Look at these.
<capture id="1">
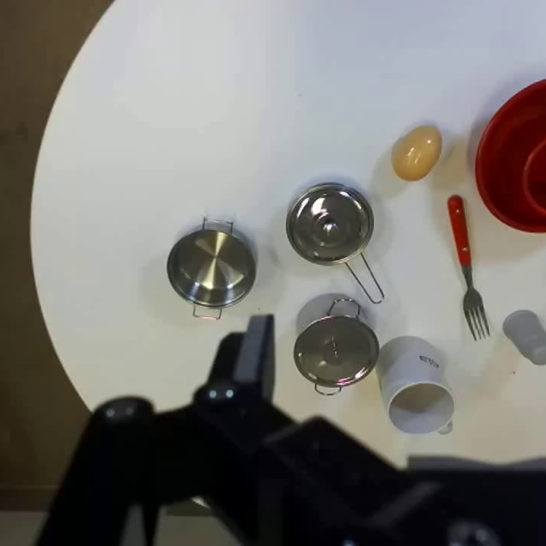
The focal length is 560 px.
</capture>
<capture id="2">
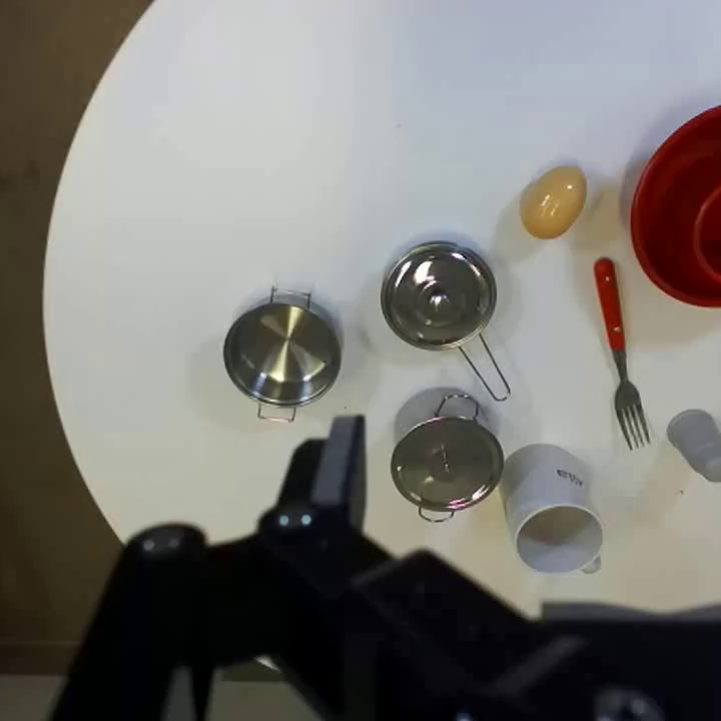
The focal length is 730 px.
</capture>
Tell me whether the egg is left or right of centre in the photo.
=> Right
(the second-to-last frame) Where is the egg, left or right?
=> Right
